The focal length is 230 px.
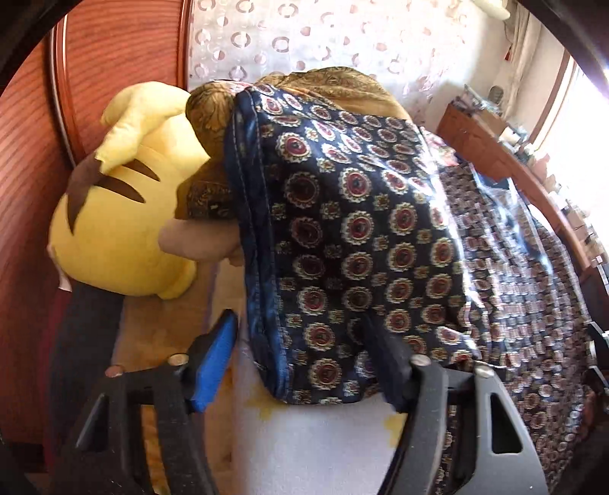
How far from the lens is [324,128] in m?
0.105

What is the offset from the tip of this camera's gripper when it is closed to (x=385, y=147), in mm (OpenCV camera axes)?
(56, -104, 2)

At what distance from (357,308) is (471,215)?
196 millimetres

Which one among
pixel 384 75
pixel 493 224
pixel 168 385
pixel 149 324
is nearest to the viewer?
pixel 168 385

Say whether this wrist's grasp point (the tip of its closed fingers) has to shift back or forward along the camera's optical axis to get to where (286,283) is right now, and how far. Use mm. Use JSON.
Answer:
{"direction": "back", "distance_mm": 23}

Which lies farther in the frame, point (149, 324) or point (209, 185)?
point (149, 324)

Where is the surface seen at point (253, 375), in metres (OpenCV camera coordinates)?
(-0.021, 0.054, 0.096)

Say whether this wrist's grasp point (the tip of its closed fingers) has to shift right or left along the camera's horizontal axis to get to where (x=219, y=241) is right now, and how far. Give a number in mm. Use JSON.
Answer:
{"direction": "left", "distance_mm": 44}

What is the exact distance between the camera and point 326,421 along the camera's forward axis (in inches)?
3.46

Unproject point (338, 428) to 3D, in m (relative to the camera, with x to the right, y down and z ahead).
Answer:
(0.018, 0.080, 0.086)

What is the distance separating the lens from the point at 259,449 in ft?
0.248

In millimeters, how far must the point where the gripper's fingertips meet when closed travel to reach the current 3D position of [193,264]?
285

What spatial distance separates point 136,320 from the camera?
0.296 metres

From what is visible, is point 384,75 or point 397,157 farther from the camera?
point 384,75

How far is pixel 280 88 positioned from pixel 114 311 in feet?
1.274

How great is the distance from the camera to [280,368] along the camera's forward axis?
90 mm

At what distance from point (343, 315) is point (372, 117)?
0.493 ft

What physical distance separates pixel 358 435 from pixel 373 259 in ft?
0.282

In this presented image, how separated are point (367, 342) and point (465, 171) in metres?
0.300

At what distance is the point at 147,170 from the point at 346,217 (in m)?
0.315

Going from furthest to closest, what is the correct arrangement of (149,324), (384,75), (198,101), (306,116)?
(384,75) > (149,324) > (306,116) > (198,101)

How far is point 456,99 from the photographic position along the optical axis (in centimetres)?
144.1

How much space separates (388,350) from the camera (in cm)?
8.1

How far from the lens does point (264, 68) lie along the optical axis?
4.538 feet

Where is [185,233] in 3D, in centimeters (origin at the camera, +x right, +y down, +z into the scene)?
(-6.5, -1.3, 12.5)

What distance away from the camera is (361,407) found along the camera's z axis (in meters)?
0.094

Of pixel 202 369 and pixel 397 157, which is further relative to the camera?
pixel 397 157
